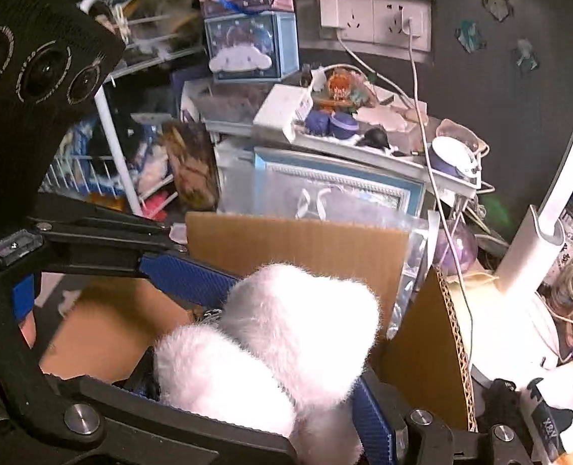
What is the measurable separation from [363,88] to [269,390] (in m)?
0.34

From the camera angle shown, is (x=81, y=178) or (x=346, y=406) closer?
(x=346, y=406)

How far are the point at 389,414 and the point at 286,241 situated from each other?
0.380 ft

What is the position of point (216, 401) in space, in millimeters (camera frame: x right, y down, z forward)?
(-16, 40, 64)

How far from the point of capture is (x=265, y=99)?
325 millimetres

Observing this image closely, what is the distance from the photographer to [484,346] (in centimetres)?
27.3

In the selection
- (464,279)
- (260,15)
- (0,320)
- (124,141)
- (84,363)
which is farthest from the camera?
(124,141)

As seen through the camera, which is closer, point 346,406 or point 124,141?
point 346,406

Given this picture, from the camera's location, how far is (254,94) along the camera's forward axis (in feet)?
1.08

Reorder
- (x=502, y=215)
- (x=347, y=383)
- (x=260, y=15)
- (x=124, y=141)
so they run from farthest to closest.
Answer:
(x=502, y=215) → (x=124, y=141) → (x=260, y=15) → (x=347, y=383)

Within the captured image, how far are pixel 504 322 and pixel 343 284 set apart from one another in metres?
0.32

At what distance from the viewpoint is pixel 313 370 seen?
0.266ft

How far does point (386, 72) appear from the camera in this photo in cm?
39.4

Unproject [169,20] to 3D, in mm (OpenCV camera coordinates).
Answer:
(-158, -322, 357)

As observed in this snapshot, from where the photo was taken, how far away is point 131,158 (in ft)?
1.26

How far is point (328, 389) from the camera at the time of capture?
8.3 centimetres

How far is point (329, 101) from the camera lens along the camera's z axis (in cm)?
33.2

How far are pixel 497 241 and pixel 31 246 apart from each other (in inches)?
17.69

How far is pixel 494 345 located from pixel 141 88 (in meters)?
0.74

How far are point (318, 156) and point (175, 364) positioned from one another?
0.29 m

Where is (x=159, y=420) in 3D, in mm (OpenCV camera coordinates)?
(-25, 37, 50)

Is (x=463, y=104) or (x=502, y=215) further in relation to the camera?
(x=502, y=215)

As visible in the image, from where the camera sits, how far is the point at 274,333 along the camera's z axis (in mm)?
81
